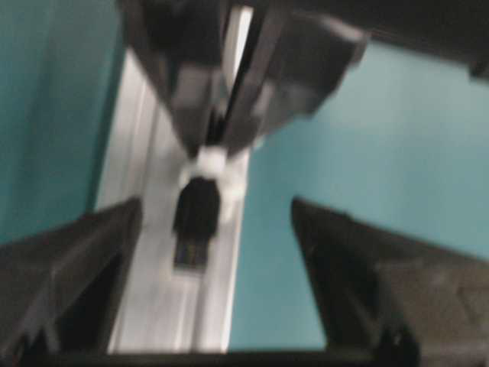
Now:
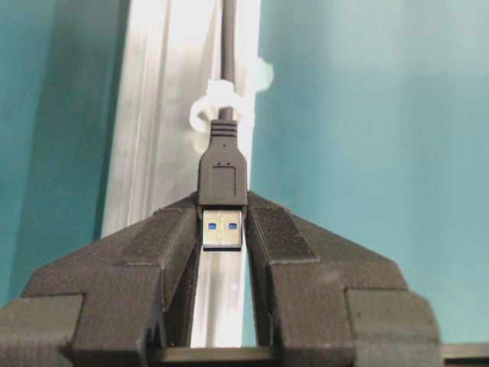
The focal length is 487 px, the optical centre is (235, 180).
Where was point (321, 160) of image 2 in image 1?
[318, 180]
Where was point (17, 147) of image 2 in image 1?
out of view
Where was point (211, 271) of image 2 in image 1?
[194, 298]
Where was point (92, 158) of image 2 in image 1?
[72, 162]
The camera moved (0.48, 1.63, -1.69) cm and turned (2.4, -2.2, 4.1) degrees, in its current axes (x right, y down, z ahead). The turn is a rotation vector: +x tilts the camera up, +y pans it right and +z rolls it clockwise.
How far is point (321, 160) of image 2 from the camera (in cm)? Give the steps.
Match in image 1: (318, 180)
Lens distortion: small
Corrected for the turn = (318, 180) rotated by (-2.4, 2.2, -4.1) degrees = (338, 194)
Parallax in y = 194 − 160 = 34 px
Pixels from centre = 194 − 180 = 14 px
Depth = (focal length × move down − pixels from centre × move ahead) / parallax = (487 × 1.63 − 14 × (-1.69)) / 34 = (793.81 − (-23.66)) / 34 = 817.47 / 34 = 24.0 cm
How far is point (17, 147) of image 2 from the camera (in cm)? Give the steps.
Match in image 1: out of view, so can't triangulate
Depth by eye ≈ 23.0 cm
